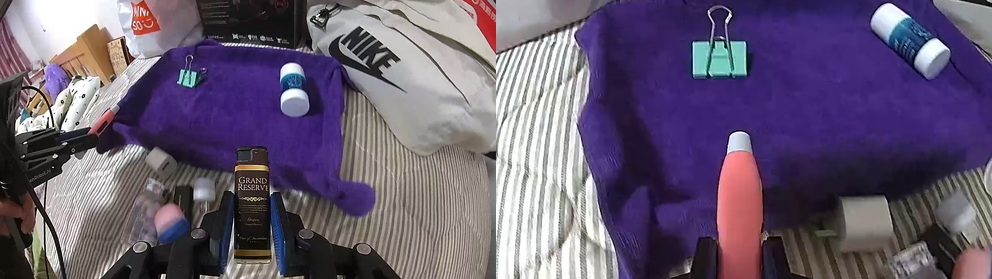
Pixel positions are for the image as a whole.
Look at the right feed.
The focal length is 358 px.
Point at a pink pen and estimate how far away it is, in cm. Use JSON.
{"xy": [740, 218], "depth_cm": 12.3}
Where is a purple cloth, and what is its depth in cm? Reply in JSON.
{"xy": [801, 78], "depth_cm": 27.8}
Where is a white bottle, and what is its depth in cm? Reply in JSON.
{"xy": [909, 38], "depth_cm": 28.1}
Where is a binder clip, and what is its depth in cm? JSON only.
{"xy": [719, 59], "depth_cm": 26.9}
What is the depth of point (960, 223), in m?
0.195
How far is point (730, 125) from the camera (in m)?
0.247
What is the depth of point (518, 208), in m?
0.206
